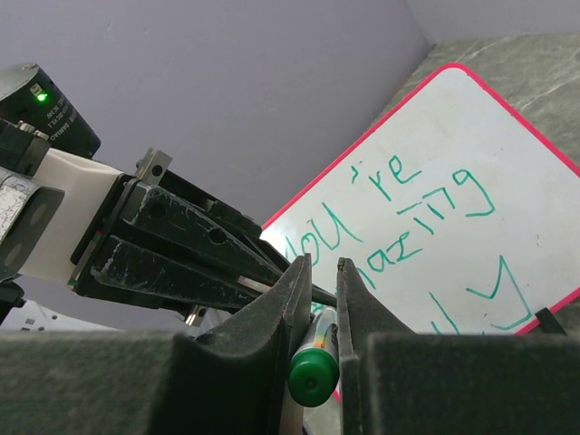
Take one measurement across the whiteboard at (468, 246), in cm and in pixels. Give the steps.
Physical span ≈ 26.8 cm
Edge pixels: (356, 143), (537, 310)
Span in pixels = sqrt((537 - 356)^2 + (310 - 143)^2) = 246 px
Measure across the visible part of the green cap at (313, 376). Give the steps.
Physical span ≈ 1.2 cm
Edge pixels: (313, 348), (313, 406)
Span in pixels = 406 - 348 = 58 px
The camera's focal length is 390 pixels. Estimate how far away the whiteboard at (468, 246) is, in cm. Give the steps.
Depth = focal length * physical span / span in pixels = 390 * 26.8 / 246 = 42.5 cm
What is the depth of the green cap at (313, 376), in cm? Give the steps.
Depth = focal length * physical span / span in pixels = 390 * 1.2 / 58 = 8.1 cm
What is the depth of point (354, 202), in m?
0.469
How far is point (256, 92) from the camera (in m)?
0.746
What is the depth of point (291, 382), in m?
0.083
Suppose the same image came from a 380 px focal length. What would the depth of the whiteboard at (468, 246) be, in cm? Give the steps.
Depth = focal length * physical span / span in pixels = 380 * 26.8 / 246 = 41.4 cm
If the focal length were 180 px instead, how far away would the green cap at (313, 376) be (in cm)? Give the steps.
Depth = focal length * physical span / span in pixels = 180 * 1.2 / 58 = 3.7 cm
